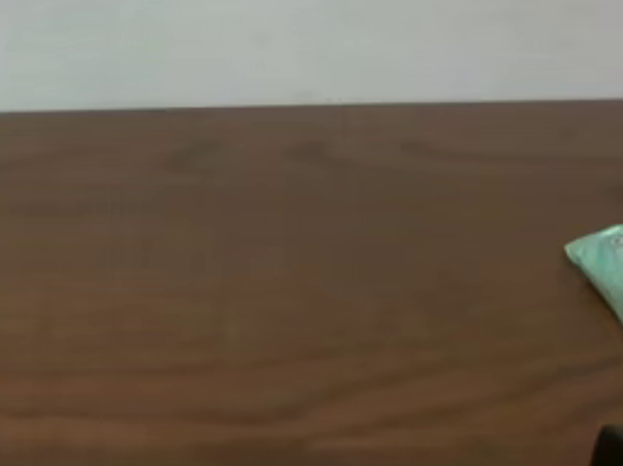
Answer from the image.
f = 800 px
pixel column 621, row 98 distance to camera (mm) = 661
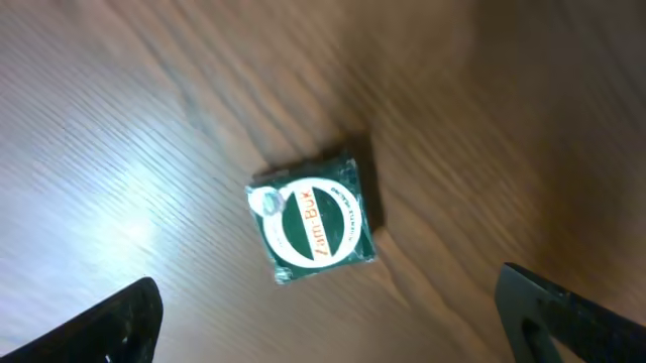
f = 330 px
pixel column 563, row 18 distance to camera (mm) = 195
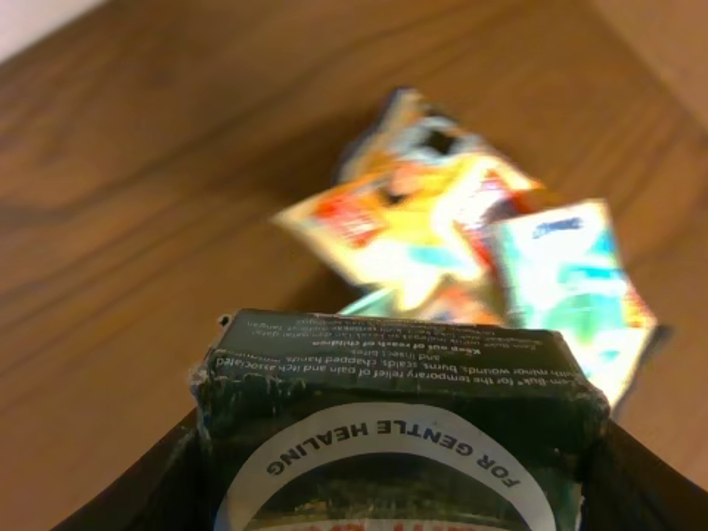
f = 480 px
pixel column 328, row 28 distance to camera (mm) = 304
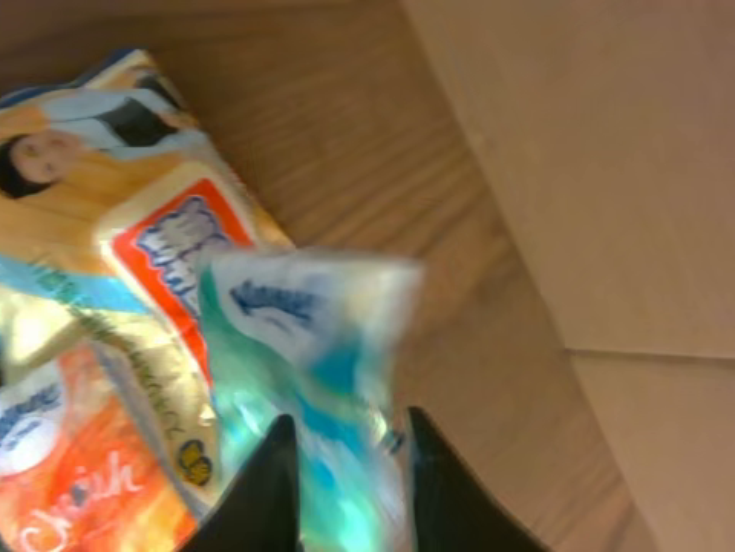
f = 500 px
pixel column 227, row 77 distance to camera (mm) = 239
